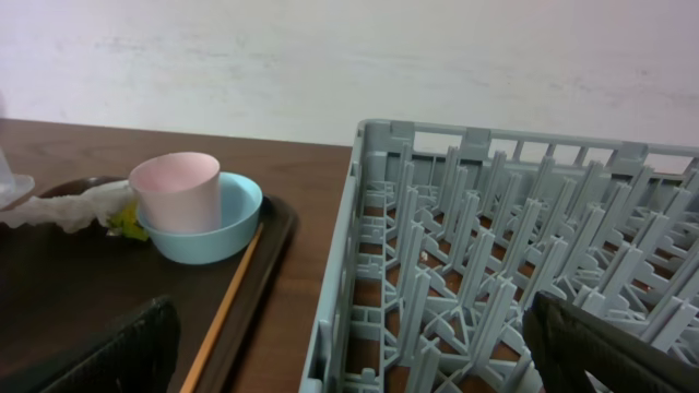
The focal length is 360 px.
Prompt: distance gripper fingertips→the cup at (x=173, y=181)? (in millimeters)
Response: Approximately 307 mm.

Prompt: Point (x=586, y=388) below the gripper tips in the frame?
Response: Yep.

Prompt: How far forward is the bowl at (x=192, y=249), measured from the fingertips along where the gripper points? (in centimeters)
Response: The bowl at (x=192, y=249): 20.1 cm.

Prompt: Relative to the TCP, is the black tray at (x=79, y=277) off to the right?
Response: Nope

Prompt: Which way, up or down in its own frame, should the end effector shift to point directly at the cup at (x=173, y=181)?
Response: You'd move down.

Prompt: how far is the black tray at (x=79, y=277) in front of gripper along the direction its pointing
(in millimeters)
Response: About 184 mm, forward only.

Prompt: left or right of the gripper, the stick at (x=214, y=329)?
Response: Should be left.

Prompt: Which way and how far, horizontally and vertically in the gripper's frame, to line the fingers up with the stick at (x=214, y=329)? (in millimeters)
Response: Move 104 mm left and 140 mm down.

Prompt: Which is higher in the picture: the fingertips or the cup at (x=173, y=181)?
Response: The cup at (x=173, y=181) is higher in the picture.

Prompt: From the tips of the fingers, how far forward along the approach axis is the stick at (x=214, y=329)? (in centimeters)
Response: Roughly 13.6 cm ahead of the tips.

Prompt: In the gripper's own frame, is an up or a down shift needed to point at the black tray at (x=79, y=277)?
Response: Go down.

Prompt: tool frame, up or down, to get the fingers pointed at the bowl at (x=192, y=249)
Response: It's down.

